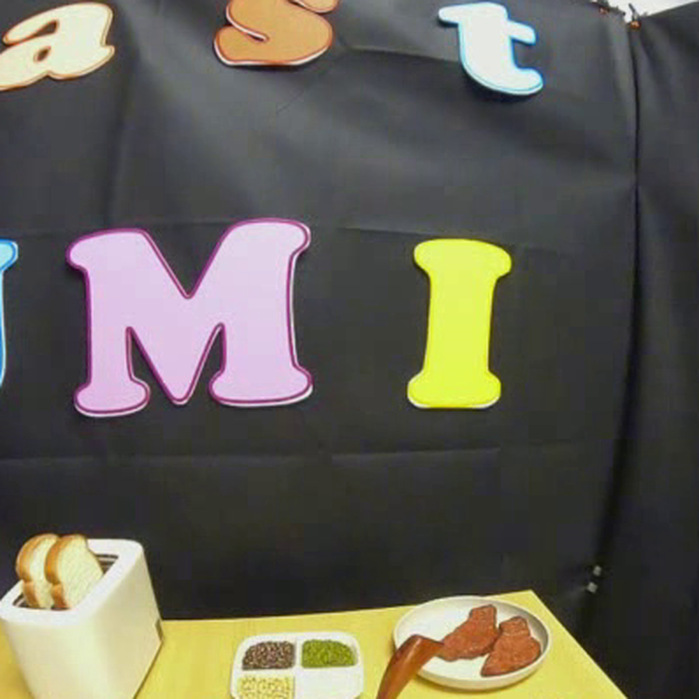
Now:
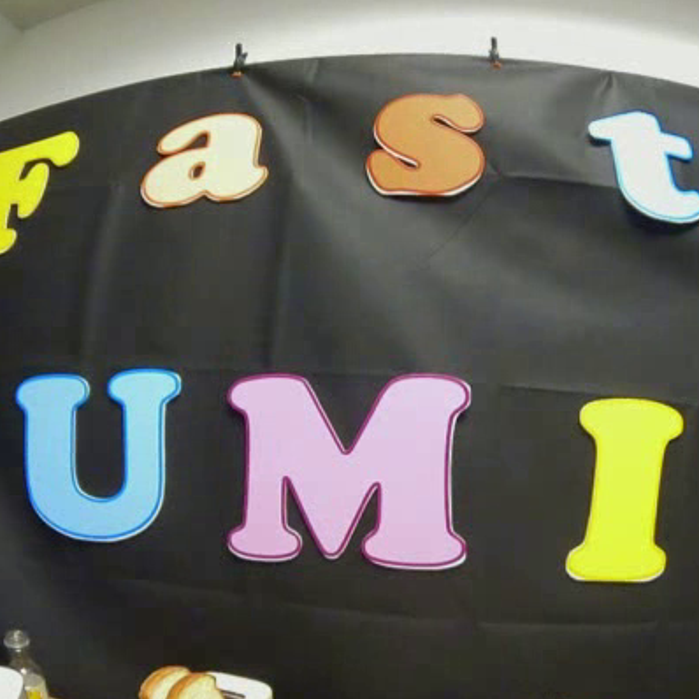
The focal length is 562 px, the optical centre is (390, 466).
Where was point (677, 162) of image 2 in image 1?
[519, 45]
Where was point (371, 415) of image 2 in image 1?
[212, 259]
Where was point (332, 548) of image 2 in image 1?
[180, 393]
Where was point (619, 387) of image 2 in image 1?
[452, 230]
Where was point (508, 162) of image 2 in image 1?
[356, 37]
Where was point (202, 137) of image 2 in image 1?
[51, 25]
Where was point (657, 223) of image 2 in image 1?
[495, 94]
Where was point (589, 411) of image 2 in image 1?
[423, 250]
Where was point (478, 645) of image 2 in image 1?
[331, 479]
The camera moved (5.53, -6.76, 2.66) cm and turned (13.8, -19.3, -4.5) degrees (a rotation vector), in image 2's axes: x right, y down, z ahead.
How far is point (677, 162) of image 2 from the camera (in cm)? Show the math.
In image 1: (519, 45)
Lens distortion: too large to triangulate
Depth by eye ≈ 76.5 cm
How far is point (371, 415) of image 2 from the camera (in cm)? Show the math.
In image 1: (212, 259)
Lens distortion: too large to triangulate
Depth by eye ≈ 80.6 cm
